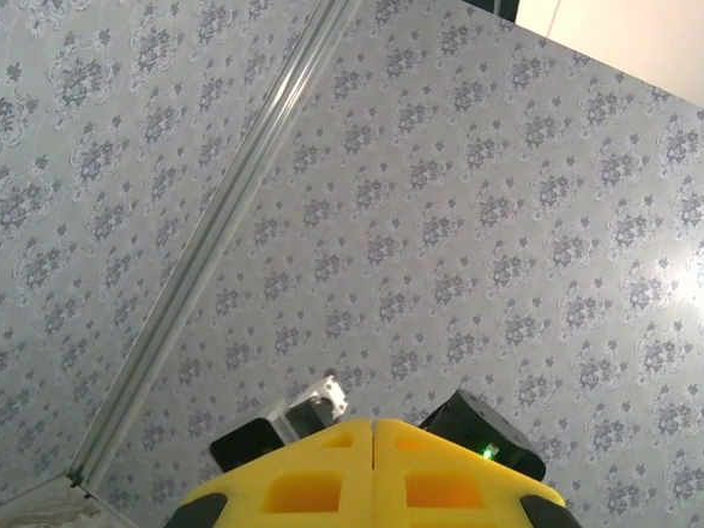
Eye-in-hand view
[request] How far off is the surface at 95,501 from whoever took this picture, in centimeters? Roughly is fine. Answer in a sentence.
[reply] The range from the camera to the surface at 95,501 is 74 centimeters.
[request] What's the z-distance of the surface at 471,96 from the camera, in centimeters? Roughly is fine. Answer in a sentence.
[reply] The distance from the camera to the surface at 471,96 is 68 centimeters.
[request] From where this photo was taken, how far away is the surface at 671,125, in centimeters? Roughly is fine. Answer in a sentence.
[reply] The distance from the camera to the surface at 671,125 is 62 centimeters.
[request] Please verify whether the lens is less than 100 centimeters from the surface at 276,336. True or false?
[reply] true
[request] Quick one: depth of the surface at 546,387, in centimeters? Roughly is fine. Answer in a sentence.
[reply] The distance between the lens and the surface at 546,387 is 65 centimeters.
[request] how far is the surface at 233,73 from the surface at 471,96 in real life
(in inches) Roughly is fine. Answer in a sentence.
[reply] Taking depth into account, the surface at 471,96 and the surface at 233,73 are 13 inches apart.
